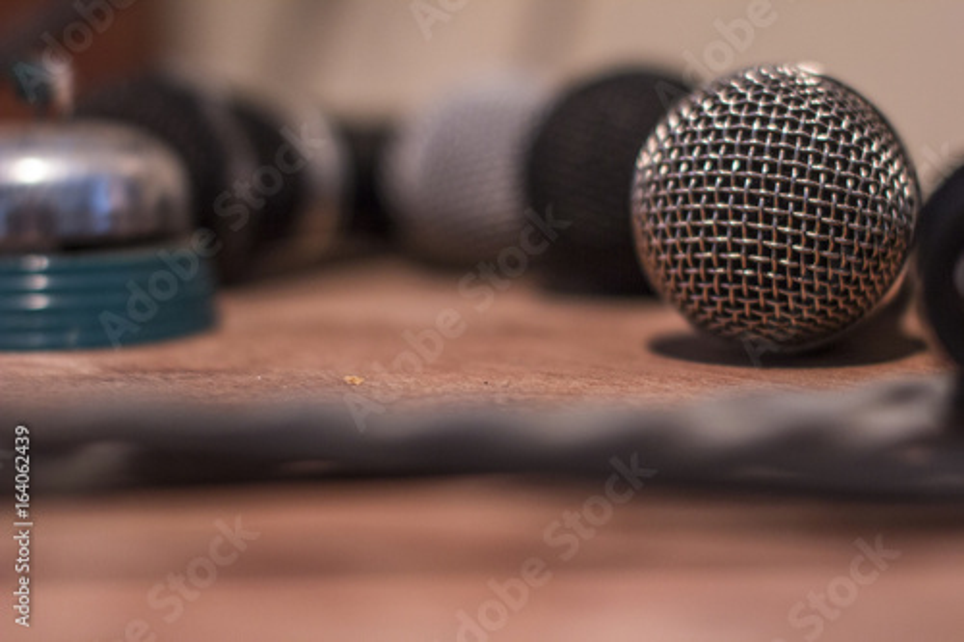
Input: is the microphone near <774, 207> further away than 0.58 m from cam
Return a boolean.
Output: False
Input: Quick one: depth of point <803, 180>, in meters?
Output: 0.289 m.
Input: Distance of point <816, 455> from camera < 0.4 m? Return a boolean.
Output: True
